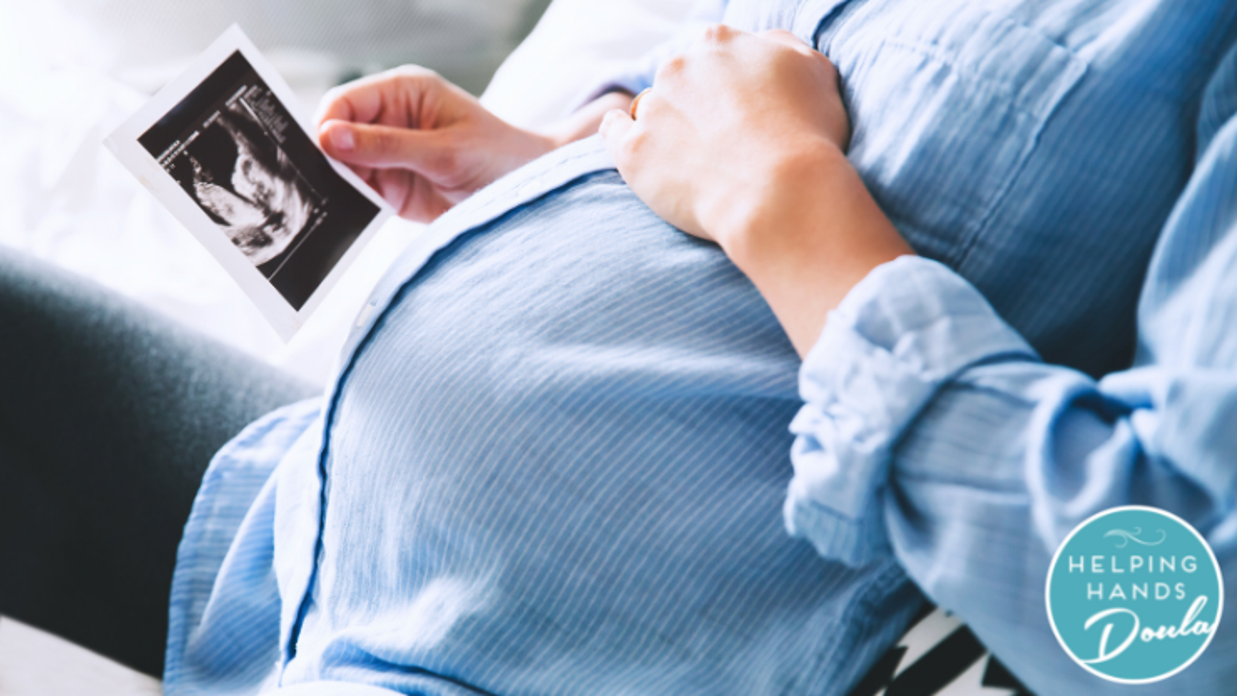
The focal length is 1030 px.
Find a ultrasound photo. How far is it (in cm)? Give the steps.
Location: (261, 179)
Edges: (188, 96), (331, 266)
Size in pixels = √((331 - 188)² + (266 - 96)²) = 222 px
True size ≈ 8.5 cm
Depth = focal length × true size / size in pixels = 1030 × 8.5 / 222 = 39.4 cm
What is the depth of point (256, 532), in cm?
40.1
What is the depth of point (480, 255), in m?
0.341
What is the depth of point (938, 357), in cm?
24.7
